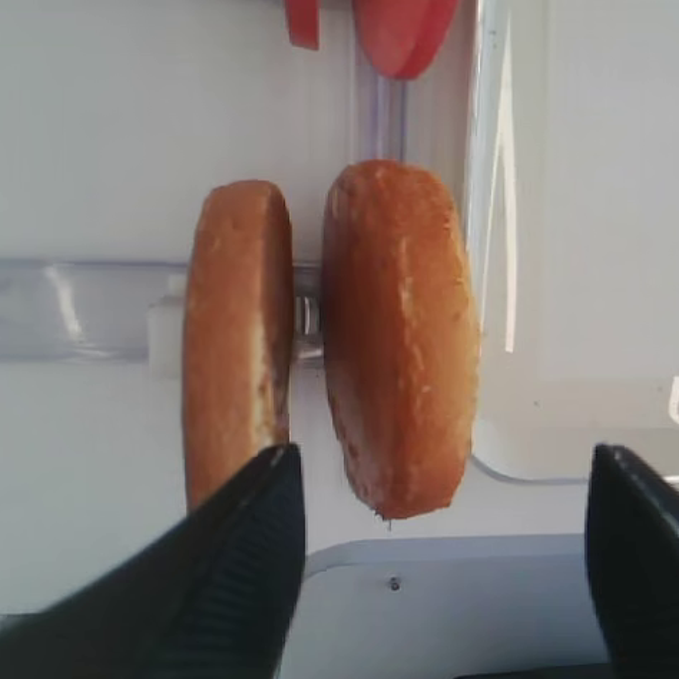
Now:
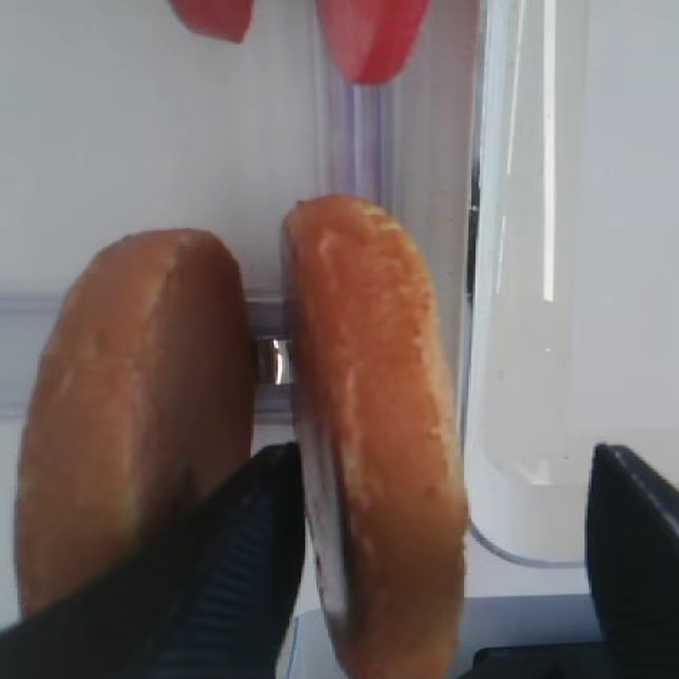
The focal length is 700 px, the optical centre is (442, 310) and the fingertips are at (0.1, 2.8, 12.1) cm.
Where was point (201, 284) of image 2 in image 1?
[278, 224]
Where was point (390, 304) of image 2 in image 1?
[426, 206]
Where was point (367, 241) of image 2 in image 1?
[408, 173]
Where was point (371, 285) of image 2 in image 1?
[412, 195]
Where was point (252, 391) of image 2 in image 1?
[292, 336]
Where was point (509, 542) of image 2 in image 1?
[496, 462]
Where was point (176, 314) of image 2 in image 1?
[271, 231]
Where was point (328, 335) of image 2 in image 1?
[385, 226]
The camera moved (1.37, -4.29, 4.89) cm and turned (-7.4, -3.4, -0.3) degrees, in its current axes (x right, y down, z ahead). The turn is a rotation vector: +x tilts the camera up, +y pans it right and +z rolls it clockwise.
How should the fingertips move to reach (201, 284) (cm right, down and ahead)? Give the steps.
In image 1: (278, 224)
Lens distortion: small
Without the rotation = (278, 224) rotated by (7.4, 3.4, 0.3) degrees = (319, 131)
Disparity in y = 131 − 284 = -153 px
Pixels from centre = 131 − 310 = -179 px
Depth = (focal length × move down − pixels from centre × move ahead) ÷ disparity = (700 × (-4.29) − (-179) × 4.89) ÷ (-153) = (-3003 − (-875.31)) ÷ (-153) = -2127.69 ÷ (-153) = 13.9 cm
Right of the camera = (x − centre x) × depth ÷ focal length = (201 − 442) × 13.9 ÷ 700 = -4.8 cm
Down from the camera = (y − centre y) × depth ÷ focal length = (284 − 310) × 13.9 ÷ 700 = -0.5 cm
From the fingertips = (right, down, depth) − fingertips = (-4.8, -0.5, 13.9) − (0.1, 2.8, 12.1) = (-4.9, -3.3, 1.8) cm
Between the fingers? no
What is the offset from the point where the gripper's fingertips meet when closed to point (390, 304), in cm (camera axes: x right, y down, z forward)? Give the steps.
In image 1: (426, 206)
Lens distortion: small
Without the rotation = (426, 206) rotated by (7.4, 3.4, 0.3) degrees = (469, 111)
Disparity in y = 111 − 304 = -193 px
Pixels from centre = 111 − 310 = -199 px
Depth = (focal length × move down − pixels from centre × move ahead) ÷ disparity = (700 × (-4.29) − (-199) × 4.89) ÷ (-193) = (-3003 − (-973.11)) ÷ (-193) = -2029.89 ÷ (-193) = 10.5 cm
Right of the camera = (x − centre x) × depth ÷ focal length = (390 − 442) × 10.5 ÷ 700 = -0.8 cm
Down from the camera = (y − centre y) × depth ÷ focal length = (304 − 310) × 10.5 ÷ 700 = -0.1 cm
From the fingertips = (right, down, depth) − fingertips = (-0.8, -0.1, 10.5) − (0.1, 2.8, 12.1) = (-0.9, -2.9, -1.6) cm
Between the fingers? no
